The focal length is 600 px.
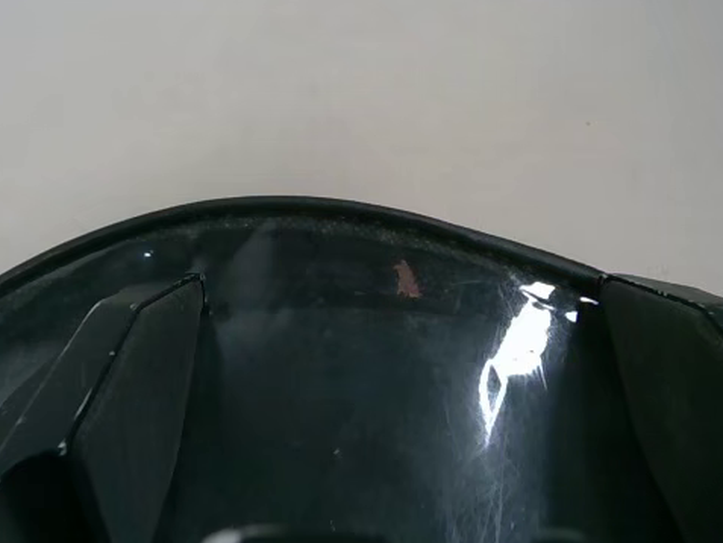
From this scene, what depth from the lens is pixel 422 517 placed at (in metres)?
0.088

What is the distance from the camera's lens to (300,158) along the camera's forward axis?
0.129 m

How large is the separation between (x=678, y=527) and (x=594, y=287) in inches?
1.50

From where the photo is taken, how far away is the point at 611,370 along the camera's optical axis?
0.096 meters

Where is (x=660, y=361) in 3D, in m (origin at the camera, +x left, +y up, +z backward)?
(-0.040, -0.012, -0.081)

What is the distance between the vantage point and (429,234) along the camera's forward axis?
10.9 centimetres

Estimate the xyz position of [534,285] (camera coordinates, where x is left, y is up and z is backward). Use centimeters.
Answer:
(-3.0, -0.2, -10.5)

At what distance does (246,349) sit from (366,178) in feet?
0.151

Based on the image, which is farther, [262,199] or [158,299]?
[262,199]

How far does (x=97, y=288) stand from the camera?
10.6 cm

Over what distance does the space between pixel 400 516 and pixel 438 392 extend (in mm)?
20

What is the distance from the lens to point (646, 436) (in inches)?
3.25

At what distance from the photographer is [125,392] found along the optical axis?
66mm

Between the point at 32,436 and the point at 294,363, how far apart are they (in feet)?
0.156

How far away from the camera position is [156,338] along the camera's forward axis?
0.254ft

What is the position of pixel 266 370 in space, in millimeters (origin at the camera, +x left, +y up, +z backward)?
(16, -16, -100)

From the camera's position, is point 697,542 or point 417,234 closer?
point 697,542

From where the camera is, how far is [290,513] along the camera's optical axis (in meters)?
0.086

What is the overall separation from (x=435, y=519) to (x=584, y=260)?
62 mm
